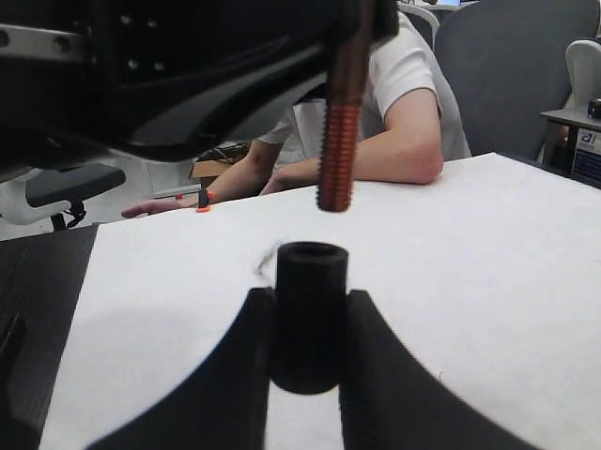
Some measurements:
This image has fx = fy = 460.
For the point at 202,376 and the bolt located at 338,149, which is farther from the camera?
the bolt located at 338,149
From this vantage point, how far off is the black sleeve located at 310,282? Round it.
10 centimetres
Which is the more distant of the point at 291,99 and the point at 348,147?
the point at 291,99
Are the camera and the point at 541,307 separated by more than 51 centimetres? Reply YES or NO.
NO
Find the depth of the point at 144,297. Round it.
41 centimetres
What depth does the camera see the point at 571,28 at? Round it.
91 centimetres
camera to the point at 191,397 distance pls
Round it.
7 centimetres
